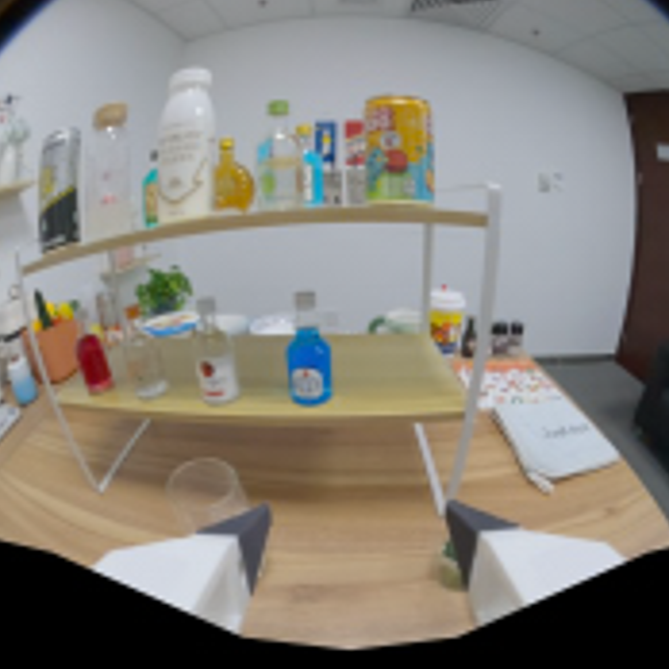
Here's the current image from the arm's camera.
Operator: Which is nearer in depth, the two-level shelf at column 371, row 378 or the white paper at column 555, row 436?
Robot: two-level shelf
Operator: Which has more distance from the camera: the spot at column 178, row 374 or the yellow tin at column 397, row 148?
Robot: spot at column 178, row 374
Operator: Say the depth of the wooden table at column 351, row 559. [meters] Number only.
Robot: 0.296
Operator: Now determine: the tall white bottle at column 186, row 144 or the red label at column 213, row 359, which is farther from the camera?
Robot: red label
